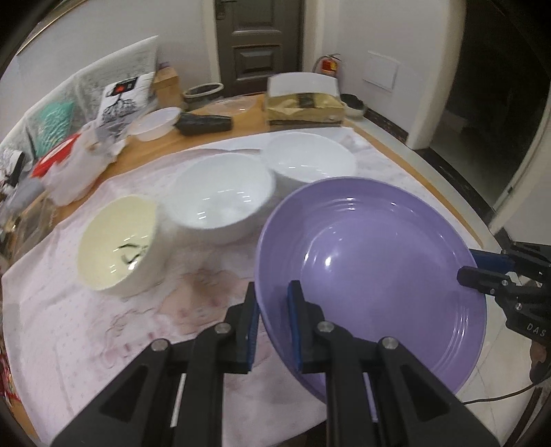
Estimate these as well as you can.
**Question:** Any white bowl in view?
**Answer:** yes

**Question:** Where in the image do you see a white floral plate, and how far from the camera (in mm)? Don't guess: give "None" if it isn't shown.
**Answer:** None

